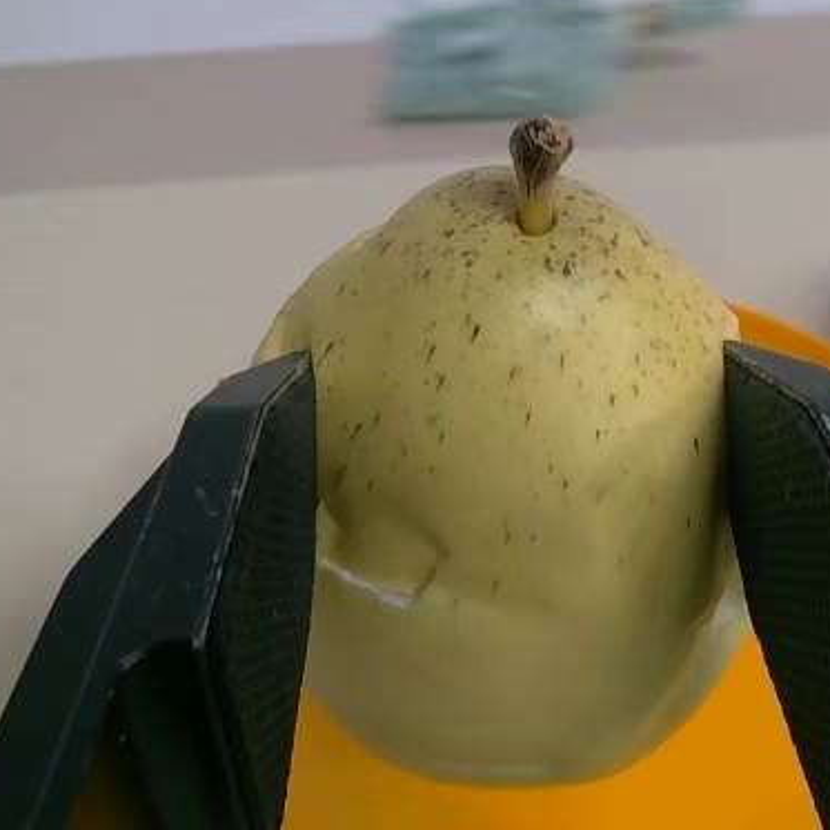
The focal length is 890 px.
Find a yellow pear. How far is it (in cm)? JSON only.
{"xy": [504, 475], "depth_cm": 8.6}
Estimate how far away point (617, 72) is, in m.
0.53
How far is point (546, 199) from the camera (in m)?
0.09
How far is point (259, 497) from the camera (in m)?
0.07
